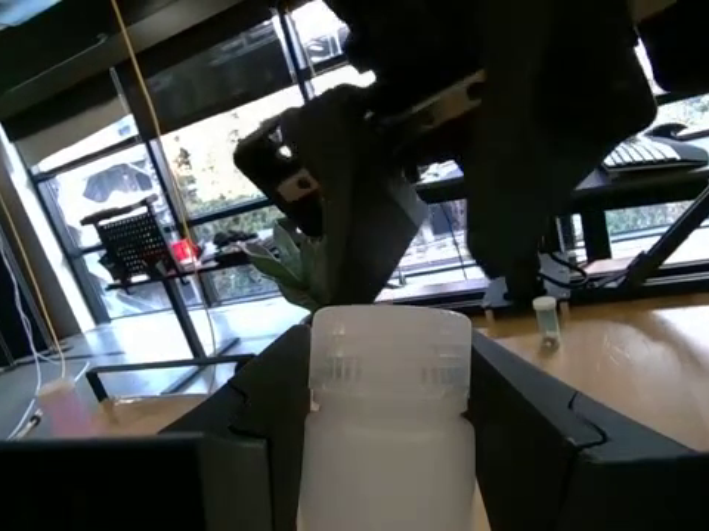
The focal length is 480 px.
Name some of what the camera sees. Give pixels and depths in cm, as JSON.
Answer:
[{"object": "bottle", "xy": [389, 413], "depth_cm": 8.2}]

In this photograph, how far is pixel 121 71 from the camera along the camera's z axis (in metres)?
3.775

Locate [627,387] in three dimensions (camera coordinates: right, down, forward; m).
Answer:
(0.282, 0.126, 0.491)

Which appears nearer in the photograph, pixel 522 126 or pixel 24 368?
pixel 522 126

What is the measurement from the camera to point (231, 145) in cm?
377.6

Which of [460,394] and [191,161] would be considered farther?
[191,161]

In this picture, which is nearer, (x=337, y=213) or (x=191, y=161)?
(x=337, y=213)

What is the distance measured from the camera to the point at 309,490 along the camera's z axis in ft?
0.264

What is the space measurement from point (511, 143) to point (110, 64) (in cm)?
434.5

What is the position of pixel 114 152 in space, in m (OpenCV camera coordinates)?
(-2.046, -0.963, 4.048)

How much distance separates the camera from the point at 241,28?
3.496m

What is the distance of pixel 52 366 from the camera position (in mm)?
4061

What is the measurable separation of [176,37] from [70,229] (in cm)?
210.1

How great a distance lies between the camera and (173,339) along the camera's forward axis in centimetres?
375.4

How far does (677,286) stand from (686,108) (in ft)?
8.741

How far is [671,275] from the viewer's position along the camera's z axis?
25.73 inches

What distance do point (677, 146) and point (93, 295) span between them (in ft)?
16.126

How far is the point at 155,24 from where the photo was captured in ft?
11.624
